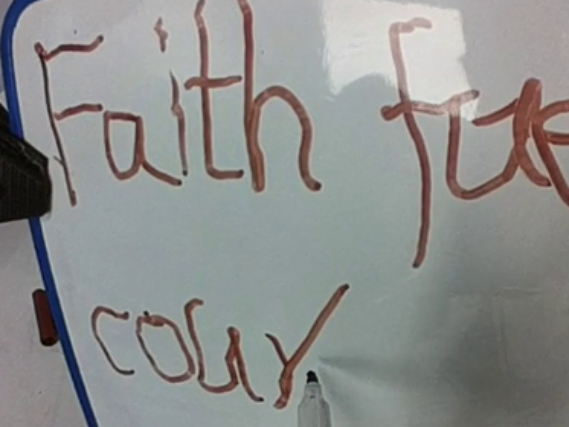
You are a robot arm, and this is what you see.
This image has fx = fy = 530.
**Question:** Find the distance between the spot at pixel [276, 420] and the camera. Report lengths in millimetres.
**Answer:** 161 millimetres

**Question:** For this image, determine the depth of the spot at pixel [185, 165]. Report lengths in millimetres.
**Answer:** 141 millimetres

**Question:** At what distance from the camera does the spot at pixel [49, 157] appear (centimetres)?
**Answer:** 16.1 centimetres

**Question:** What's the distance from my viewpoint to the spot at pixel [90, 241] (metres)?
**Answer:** 0.166 metres

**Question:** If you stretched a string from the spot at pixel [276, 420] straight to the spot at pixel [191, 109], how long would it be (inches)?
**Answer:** 3.9 inches

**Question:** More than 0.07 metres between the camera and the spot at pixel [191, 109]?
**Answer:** yes

